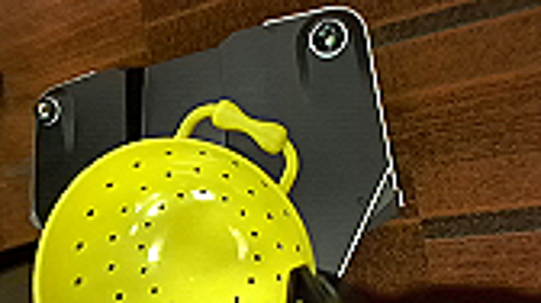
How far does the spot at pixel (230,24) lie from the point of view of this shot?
Approximately 76.2 centimeters.

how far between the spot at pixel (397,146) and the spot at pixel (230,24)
Approximately 51.6 centimeters.

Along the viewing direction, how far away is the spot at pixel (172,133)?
Approximately 52.6 centimeters.

